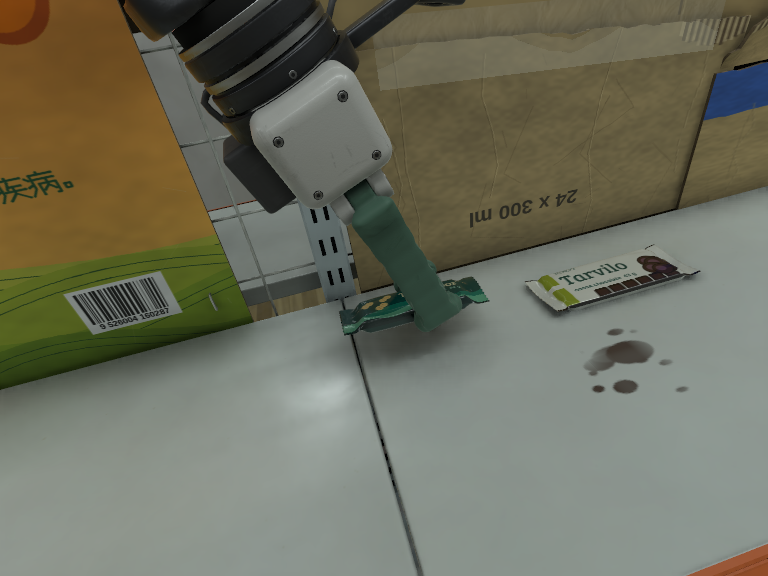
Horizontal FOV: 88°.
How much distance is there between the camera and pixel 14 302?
1.035 ft

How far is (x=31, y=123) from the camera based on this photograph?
259 mm

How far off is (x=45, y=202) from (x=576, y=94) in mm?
415

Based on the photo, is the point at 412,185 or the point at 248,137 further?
the point at 412,185

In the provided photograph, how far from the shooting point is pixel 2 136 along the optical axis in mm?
259

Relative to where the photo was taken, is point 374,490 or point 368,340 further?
point 368,340

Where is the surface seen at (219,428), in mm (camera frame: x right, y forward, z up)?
(-113, 275, -96)

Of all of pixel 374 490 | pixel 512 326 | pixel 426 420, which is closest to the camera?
pixel 374 490

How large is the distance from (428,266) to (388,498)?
0.129m

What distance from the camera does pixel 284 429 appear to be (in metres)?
0.266

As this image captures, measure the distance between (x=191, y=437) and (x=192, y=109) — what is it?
2856 mm

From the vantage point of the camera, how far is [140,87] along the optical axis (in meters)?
0.264

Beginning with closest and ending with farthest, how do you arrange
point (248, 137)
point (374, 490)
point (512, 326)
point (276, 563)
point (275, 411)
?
point (248, 137) → point (276, 563) → point (374, 490) → point (275, 411) → point (512, 326)

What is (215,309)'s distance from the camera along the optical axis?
0.356 m

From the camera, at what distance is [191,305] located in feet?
1.158

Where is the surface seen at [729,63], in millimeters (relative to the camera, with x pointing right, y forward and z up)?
(303, 351, 197)

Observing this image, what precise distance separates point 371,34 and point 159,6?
0.090m

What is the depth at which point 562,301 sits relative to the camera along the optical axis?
1.049ft

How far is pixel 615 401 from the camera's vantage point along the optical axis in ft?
0.807

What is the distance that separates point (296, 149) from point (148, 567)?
0.222 metres

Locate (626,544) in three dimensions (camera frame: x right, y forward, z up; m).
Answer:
(0.111, 0.184, -0.118)

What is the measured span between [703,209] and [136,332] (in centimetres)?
56.8

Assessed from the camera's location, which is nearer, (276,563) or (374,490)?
(276,563)
